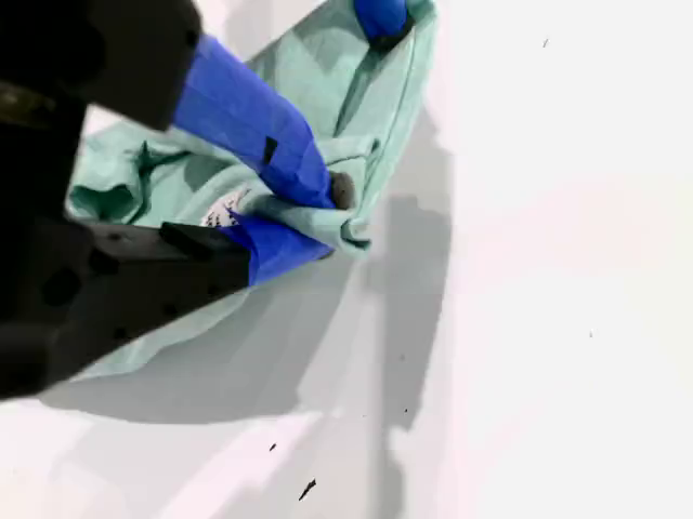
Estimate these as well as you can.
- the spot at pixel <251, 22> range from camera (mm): 243
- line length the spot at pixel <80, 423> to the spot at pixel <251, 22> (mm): 215
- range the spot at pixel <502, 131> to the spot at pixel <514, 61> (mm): 34
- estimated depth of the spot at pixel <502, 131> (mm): 166
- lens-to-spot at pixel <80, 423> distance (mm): 175
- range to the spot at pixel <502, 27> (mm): 184
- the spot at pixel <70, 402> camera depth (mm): 181
